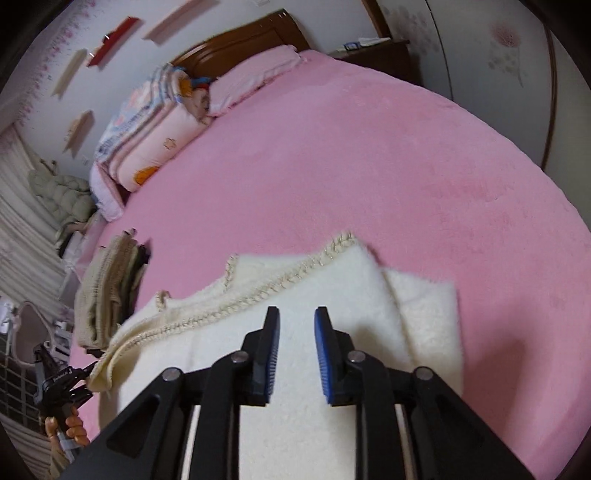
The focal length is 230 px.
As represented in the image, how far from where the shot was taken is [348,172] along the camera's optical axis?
0.290 metres

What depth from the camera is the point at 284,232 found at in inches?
11.26

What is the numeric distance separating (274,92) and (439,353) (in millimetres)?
986

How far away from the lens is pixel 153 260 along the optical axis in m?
0.454

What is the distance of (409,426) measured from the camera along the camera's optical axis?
52 mm

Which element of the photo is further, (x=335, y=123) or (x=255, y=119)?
(x=255, y=119)

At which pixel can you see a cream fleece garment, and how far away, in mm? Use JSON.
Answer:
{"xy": [303, 295], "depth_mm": 212}

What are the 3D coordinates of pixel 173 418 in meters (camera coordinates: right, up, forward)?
(-0.038, -0.049, 0.047)

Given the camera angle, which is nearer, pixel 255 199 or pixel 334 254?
pixel 334 254

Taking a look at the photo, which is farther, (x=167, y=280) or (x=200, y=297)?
(x=167, y=280)

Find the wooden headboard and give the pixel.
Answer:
[240,37]

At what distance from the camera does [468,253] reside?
0.529 feet

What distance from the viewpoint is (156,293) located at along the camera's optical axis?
34.5cm

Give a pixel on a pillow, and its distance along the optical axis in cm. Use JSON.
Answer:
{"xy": [255, 77], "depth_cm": 90.8}

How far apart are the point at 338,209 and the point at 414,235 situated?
0.321ft

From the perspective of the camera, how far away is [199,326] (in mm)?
252

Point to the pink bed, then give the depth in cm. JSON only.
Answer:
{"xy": [369, 166], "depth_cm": 27.7}

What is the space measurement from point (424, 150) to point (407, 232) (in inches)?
5.54

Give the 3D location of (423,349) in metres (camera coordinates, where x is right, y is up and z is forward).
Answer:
(0.088, -0.067, 0.131)

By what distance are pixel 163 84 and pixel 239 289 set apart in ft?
3.857

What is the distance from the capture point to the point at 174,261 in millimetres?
395
